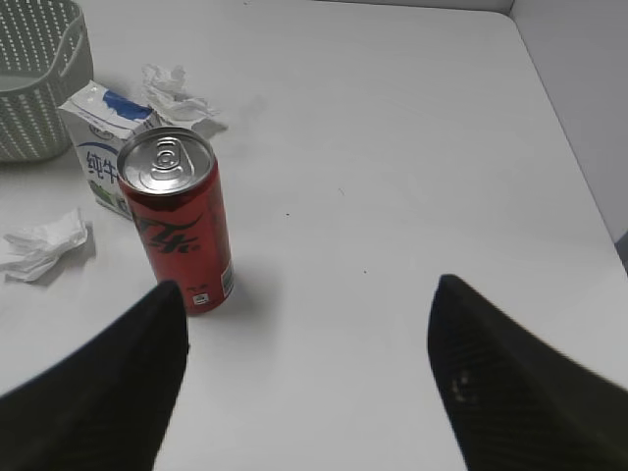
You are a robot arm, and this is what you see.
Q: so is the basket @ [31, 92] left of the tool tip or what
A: Yes
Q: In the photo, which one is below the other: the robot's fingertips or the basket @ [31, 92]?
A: The robot's fingertips
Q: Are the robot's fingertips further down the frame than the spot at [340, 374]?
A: No
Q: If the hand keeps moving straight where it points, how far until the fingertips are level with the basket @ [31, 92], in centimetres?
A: Approximately 29.4 centimetres
